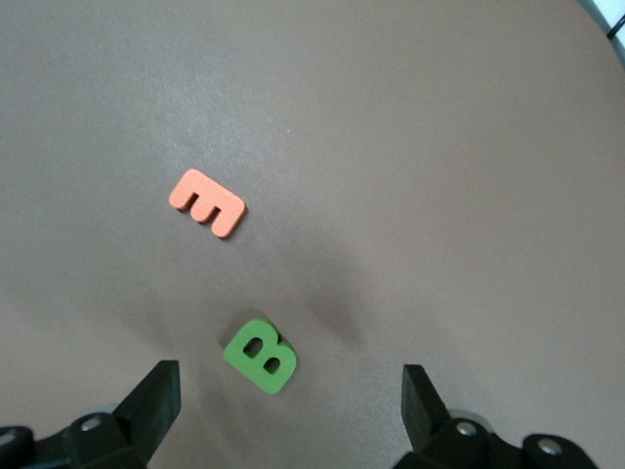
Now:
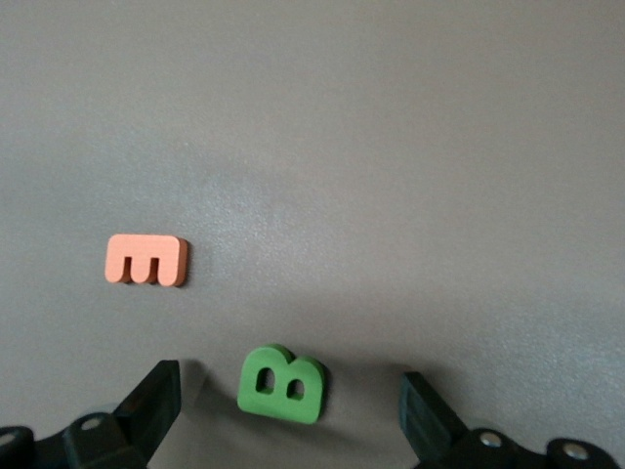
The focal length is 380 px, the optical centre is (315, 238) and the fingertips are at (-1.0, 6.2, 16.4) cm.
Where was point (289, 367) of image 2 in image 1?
[276, 347]
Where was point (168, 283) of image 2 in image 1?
[218, 234]
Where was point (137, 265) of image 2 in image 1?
[200, 205]
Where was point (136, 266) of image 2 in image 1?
[198, 205]
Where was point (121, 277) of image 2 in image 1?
[181, 207]
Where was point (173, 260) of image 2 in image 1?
[231, 218]
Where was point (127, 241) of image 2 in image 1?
[201, 181]
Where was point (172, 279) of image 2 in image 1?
[222, 233]
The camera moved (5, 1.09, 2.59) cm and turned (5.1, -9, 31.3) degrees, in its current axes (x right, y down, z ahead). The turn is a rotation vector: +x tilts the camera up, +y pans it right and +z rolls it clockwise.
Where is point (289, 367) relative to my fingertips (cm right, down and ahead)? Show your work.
Match in image 1: (276, 347)
Lens distortion: small
Corrected for the turn = (276, 347) rotated by (-5.1, 9, -31.3) degrees = (407, 373)
Parallax in x = 407 − 289 = 118 px
Pixels from centre = 407 − 315 = 92 px
Depth = (focal length × move right − pixels from centre × move ahead) ÷ parallax = (380 × 5 − 92 × 2.59) ÷ 118 = (1900 − 238.28) ÷ 118 = 1661.72 ÷ 118 = 14.1 cm
Right of the camera = (x − centre x) × depth ÷ focal length = (289 − 315) × 14.1 ÷ 380 = -1.0 cm
Down from the camera = (y − centre y) × depth ÷ focal length = (367 − 238) × 14.1 ÷ 380 = 4.8 cm
From the fingertips = (right, down, depth) − fingertips = (-1.0, 4.8, 14.1) − (-1.0, 6.2, 16.4) = (0.0, -1.4, -2.3) cm
Between the fingers? maybe
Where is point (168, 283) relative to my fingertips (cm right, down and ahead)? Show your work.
Match in image 1: (218, 234)
Lens distortion: small
Corrected for the turn = (218, 234) rotated by (-5.1, 9, -31.3) degrees = (297, 300)
Parallax in x = 297 − 168 = 129 px
Pixels from centre = 297 − 315 = -18 px
Depth = (focal length × move right − pixels from centre × move ahead) ÷ parallax = (380 × 5 − (-18) × 2.59) ÷ 129 = (1900 − (-46.62)) ÷ 129 = 1946.62 ÷ 129 = 15.1 cm
Right of the camera = (x − centre x) × depth ÷ focal length = (168 − 315) × 15.1 ÷ 380 = -5.8 cm
Down from the camera = (y − centre y) × depth ÷ focal length = (283 − 238) × 15.1 ÷ 380 = 1.8 cm
From the fingertips = (right, down, depth) − fingertips = (-5.8, 1.8, 15.1) − (-1.0, 6.2, 16.4) = (-4.8, -4.4, -1.3) cm
Between the fingers? no
